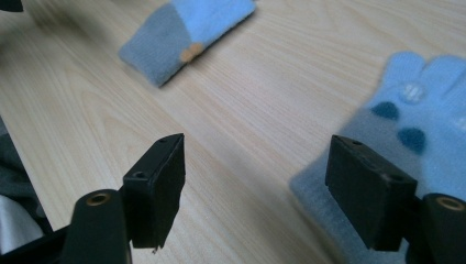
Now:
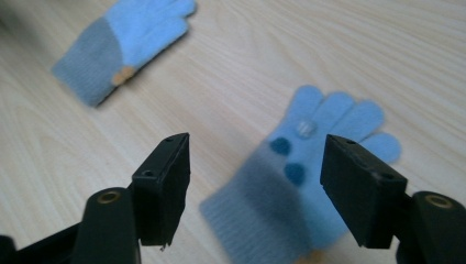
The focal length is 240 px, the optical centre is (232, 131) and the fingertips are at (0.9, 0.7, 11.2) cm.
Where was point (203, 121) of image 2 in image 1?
[280, 95]
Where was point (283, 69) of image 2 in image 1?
[367, 39]
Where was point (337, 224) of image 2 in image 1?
out of view
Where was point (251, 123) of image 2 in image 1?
[337, 94]
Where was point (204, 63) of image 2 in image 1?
[276, 39]
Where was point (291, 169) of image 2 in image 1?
[408, 133]
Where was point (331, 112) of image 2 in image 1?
[441, 75]
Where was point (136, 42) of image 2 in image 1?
[203, 22]
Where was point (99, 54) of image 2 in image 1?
[166, 35]
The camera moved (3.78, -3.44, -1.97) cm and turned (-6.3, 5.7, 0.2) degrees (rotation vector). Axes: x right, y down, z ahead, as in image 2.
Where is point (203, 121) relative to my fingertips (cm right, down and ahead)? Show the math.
Match in image 1: (280, 95)
Lens distortion: small
With the camera's turn undone = (280, 95) rotated by (6.3, -5.7, -0.2) degrees = (256, 68)
Disparity in x = 256 − 203 = 53 px
Pixels from centre = 256 − 232 = 24 px
Depth = (focal length × move right − pixels from centre × move ahead) / disparity = (240 × 3.78 − 24 × (-1.97)) / 53 = (907.2 − (-47.28)) / 53 = 954.48 / 53 = 18.0 cm
Right of the camera = (x − centre x) × depth / focal length = (203 − 232) × 18.0 / 240 = -2.2 cm
Down from the camera = (y − centre y) × depth / focal length = (121 − 131) × 18.0 / 240 = -0.8 cm
From the fingertips = (right, down, depth) − fingertips = (-2.2, -0.8, 18.0) − (0.9, 0.7, 11.2) = (-3.1, -1.5, 6.8) cm
Would closing now pinch that exact spot? no
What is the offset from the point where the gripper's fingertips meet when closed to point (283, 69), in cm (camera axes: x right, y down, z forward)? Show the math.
Match in image 1: (367, 39)
Lens distortion: small
With the camera's turn undone = (367, 39) rotated by (6.3, -5.7, -0.2) degrees = (342, 12)
Disparity in x = 342 − 283 = 59 px
Pixels from centre = 342 − 232 = 110 px
Depth = (focal length × move right − pixels from centre × move ahead) / disparity = (240 × 3.78 − 110 × (-1.97)) / 59 = (907.2 − (-216.7)) / 59 = 1123.9 / 59 = 19.0 cm
Right of the camera = (x − centre x) × depth / focal length = (283 − 232) × 19.0 / 240 = 4.0 cm
Down from the camera = (y − centre y) × depth / focal length = (69 − 131) × 19.0 / 240 = -4.9 cm
From the fingertips = (right, down, depth) − fingertips = (4.0, -4.9, 19.0) − (0.9, 0.7, 11.2) = (3.1, -5.6, 7.8) cm
Would closing now pinch that exact spot? no
